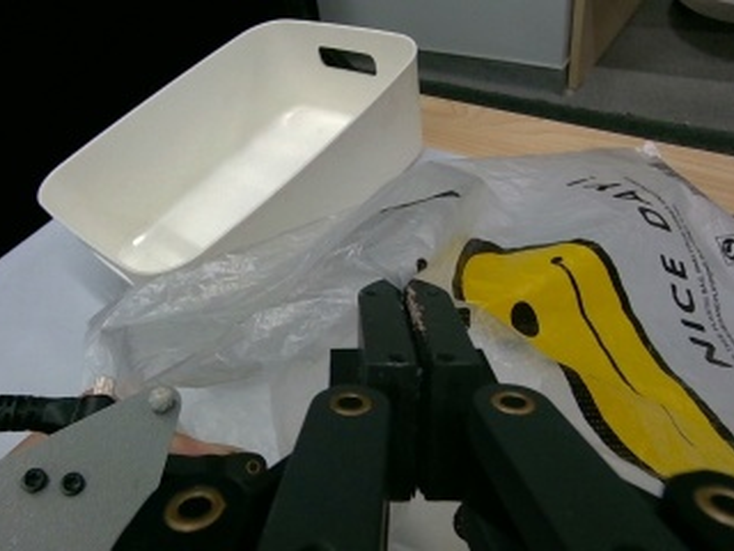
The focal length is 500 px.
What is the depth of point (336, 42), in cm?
44.4
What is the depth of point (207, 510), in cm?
5.7
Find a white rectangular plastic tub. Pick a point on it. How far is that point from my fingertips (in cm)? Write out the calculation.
Where the fingertips would meet: at (389, 313), depth ≈ 11.2 cm
White rectangular plastic tub: at (278, 132), depth ≈ 51.9 cm
Forward = object depth − fingertip depth = 51.9 − 11.2 = 40.7 cm
Right of the fingertips ≈ -8.2 cm
Down from the fingertips ≈ -15.9 cm
Total distance = √(forward² + right² + down²) = √(40.7² + (-8.2)² + (-15.9)²) = 44.5 cm
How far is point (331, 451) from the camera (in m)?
0.061
